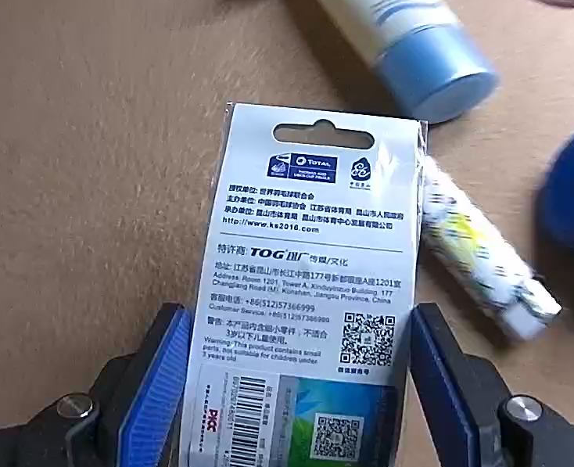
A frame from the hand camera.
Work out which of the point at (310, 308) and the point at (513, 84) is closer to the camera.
point at (310, 308)

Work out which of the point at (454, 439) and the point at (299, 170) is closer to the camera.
point at (454, 439)

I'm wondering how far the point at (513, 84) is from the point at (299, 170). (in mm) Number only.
127

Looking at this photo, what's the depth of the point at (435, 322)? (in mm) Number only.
106

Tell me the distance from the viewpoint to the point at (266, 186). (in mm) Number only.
126

